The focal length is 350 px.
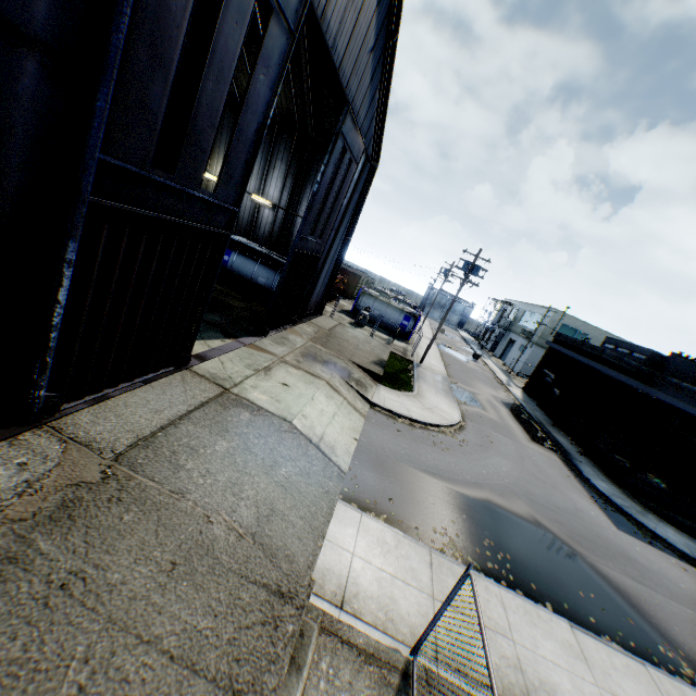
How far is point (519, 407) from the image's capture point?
30391mm

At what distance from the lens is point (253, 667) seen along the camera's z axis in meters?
4.60

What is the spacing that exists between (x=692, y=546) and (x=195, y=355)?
2422 centimetres

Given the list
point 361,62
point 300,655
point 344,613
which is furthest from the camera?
point 361,62

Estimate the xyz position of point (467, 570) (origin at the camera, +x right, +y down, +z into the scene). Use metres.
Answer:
(1.93, 3.61, 5.65)

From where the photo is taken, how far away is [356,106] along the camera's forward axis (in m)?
15.1

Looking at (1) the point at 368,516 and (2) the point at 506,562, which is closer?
(1) the point at 368,516

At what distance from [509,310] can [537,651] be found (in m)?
59.0

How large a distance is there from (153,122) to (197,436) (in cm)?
647

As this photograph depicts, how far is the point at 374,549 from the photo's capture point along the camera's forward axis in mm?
8055

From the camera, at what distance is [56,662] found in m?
3.87

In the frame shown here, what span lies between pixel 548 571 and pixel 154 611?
10842 millimetres

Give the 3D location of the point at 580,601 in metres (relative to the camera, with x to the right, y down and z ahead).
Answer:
(6.52, 7.13, 9.77)

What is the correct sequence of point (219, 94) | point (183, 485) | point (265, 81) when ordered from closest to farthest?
point (183, 485)
point (219, 94)
point (265, 81)

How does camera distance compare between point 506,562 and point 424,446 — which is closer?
point 506,562

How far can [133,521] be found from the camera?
18.8 ft

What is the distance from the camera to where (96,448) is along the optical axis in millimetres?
6734

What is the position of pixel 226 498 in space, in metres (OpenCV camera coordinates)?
(-2.42, 3.01, 6.96)

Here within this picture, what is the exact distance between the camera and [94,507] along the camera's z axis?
18.6 ft

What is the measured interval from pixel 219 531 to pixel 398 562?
4236mm

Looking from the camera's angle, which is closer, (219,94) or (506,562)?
(219,94)

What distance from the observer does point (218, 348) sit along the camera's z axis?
520 inches

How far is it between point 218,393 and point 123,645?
6.68 m
